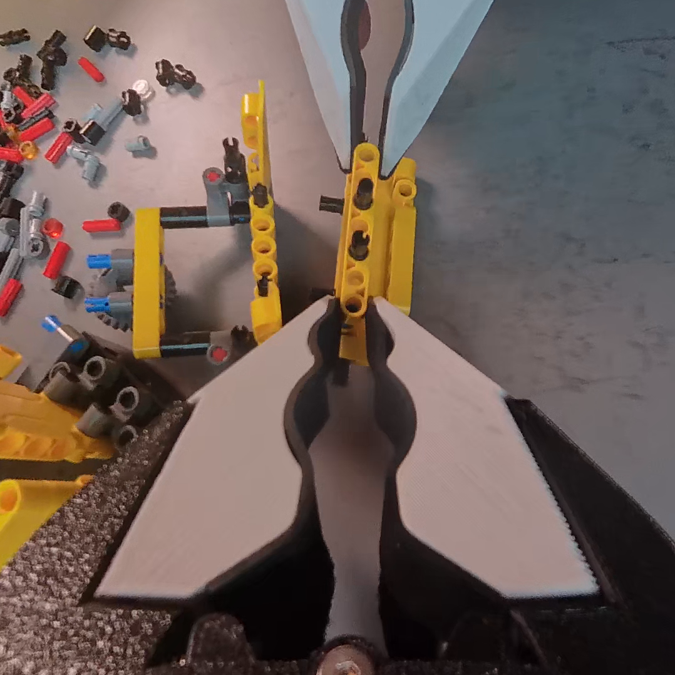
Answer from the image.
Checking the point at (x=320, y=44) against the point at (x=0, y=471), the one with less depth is the point at (x=320, y=44).
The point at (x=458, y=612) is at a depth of 66mm.
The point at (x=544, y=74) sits 178mm from the camera.
